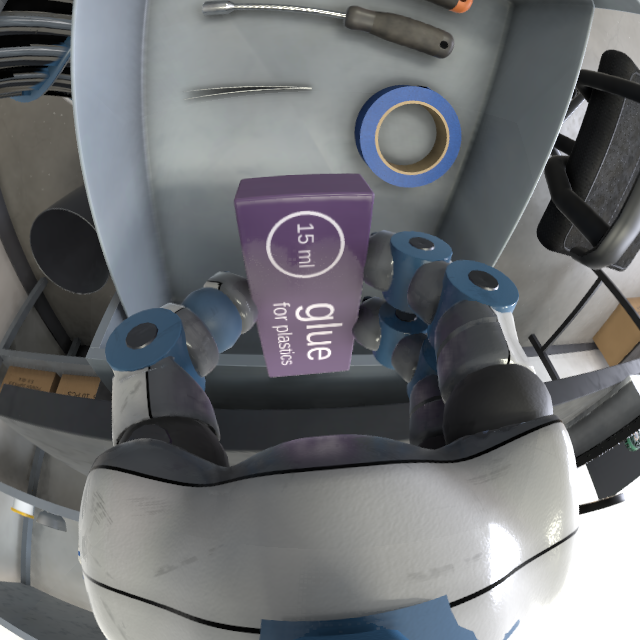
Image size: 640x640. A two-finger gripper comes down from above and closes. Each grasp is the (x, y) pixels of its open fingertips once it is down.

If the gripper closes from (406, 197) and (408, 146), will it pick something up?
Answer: Yes

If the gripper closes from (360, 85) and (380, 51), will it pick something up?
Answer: No

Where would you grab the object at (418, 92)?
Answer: [[417, 116], [436, 84]]

